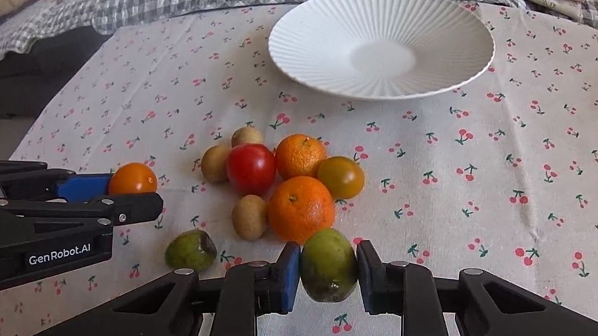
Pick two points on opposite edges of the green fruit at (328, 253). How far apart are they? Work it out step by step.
Real size ≈ 2.9 cm
Edge pixels: (328, 228), (328, 302)
Size in the image = 302 - 228 = 74 px
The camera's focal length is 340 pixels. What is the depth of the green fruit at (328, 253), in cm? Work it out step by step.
Depth = focal length × real size / size in the image = 340 × 2.9 / 74 = 13.3 cm
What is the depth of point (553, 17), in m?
0.342
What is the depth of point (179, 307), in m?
0.070
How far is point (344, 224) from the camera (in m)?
0.225
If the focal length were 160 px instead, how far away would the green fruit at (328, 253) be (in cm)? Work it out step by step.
Depth = focal length × real size / size in the image = 160 × 2.9 / 74 = 6.3 cm
